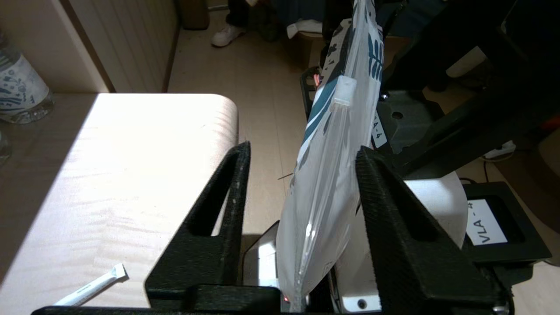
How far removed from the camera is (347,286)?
343 millimetres

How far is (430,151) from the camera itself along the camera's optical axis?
0.18 m

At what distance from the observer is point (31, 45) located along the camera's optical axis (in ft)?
1.20

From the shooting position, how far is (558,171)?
1279 mm

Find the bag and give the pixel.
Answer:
(333, 175)

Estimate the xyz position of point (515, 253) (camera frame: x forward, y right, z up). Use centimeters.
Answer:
(37.0, 30.9, -12.3)

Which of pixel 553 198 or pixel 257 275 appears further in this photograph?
pixel 553 198

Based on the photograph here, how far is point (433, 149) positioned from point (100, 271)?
31.8 centimetres

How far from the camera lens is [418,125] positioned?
0.698ft

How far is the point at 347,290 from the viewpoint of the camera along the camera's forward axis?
1.143 ft

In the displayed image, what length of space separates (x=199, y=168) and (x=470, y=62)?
171.3 centimetres

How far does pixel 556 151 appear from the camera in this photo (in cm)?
128.6

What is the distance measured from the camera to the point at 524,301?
1020 mm

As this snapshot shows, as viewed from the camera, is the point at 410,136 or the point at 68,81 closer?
the point at 410,136

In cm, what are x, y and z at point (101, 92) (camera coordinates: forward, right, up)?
(43.2, -27.7, 10.6)

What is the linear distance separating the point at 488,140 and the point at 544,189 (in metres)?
1.63

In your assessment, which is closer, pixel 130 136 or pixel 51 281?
pixel 51 281

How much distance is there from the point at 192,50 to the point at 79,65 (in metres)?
1.49
